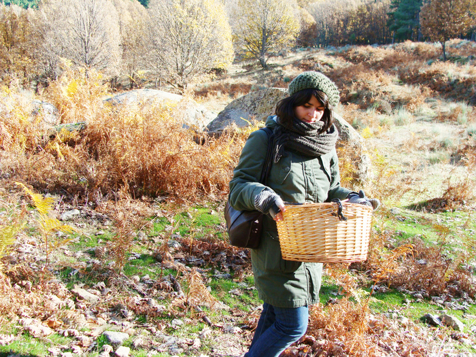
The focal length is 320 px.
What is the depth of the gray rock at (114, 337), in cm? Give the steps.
Endpoints: (102, 334), (128, 336)
Physical size ≈ 20.1 cm
Apparent size = sqrt((128 - 102)^2 + (336 - 334)^2) = 26 px
Depth = focal length * physical size / apparent size = 320 * 20.1 / 26 = 247.4 cm
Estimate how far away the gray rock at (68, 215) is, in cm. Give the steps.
Endpoints: (59, 218), (79, 211)
Physical size ≈ 28.6 cm
Apparent size = sqrt((79 - 59)^2 + (218 - 211)^2) = 21 px
Depth = focal length * physical size / apparent size = 320 * 28.6 / 21 = 435.8 cm
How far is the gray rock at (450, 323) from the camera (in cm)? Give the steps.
Endpoints: (439, 317), (463, 327)
Physical size ≈ 26.7 cm
Apparent size = sqrt((463 - 439)^2 + (327 - 317)^2) = 26 px
Depth = focal length * physical size / apparent size = 320 * 26.7 / 26 = 328.6 cm
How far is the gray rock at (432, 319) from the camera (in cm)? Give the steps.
Endpoints: (421, 316), (441, 324)
Physical size ≈ 22.3 cm
Apparent size = sqrt((441 - 421)^2 + (324 - 316)^2) = 22 px
Depth = focal length * physical size / apparent size = 320 * 22.3 / 22 = 324.4 cm
